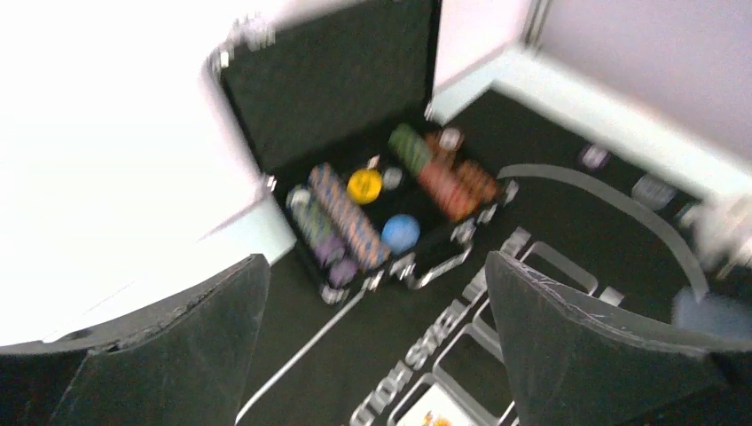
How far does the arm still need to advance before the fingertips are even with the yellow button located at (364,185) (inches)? 12.5 inches.
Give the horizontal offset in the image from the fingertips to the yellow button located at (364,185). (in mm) Roughly 19 millimeters to the left for the yellow button located at (364,185).
